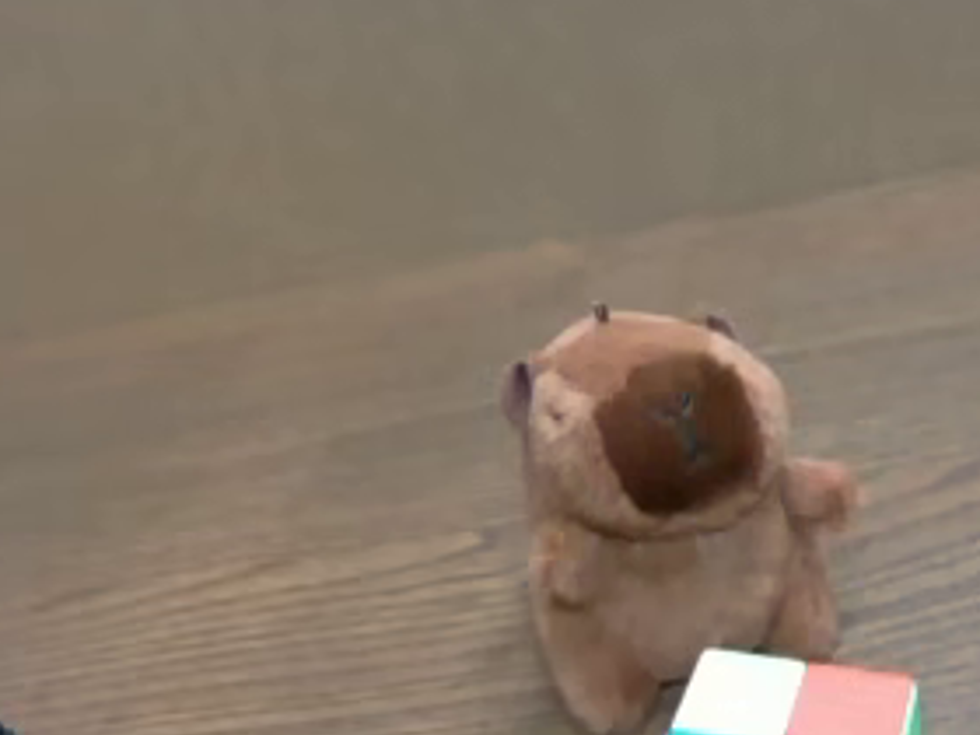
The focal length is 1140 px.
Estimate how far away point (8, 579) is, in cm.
44.6
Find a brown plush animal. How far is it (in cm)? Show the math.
Location: (680, 516)
Edge pixels: (532, 529), (851, 486)
Apparent size = sqrt((851 - 532)^2 + (529 - 486)^2) = 322 px
Real size: about 8.6 cm
Depth = focal length * real size / apparent size = 1140 * 8.6 / 322 = 30.4 cm
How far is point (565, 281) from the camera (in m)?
0.574
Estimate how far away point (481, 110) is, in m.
0.581
